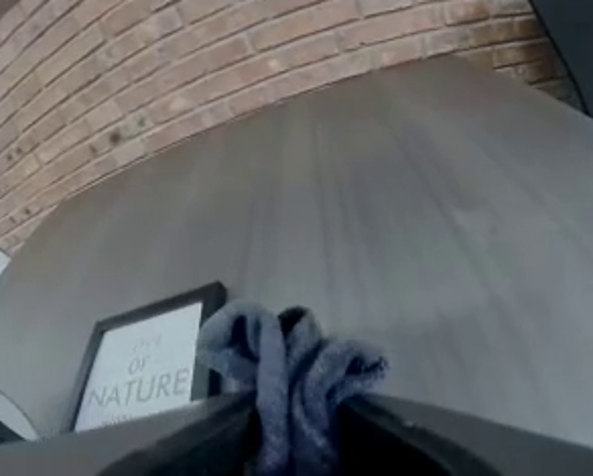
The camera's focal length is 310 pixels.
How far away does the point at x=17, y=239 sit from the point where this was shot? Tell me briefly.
Roughly 37.1 in.
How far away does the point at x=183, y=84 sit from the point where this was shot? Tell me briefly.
Roughly 25.9 in.
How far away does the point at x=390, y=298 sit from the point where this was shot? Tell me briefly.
Roughly 8.3 in.
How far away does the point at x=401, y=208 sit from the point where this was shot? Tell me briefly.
Roughly 10.9 in.
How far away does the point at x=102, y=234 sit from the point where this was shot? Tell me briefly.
Roughly 19.4 in.
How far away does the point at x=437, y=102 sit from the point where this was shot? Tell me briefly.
Roughly 16.6 in.
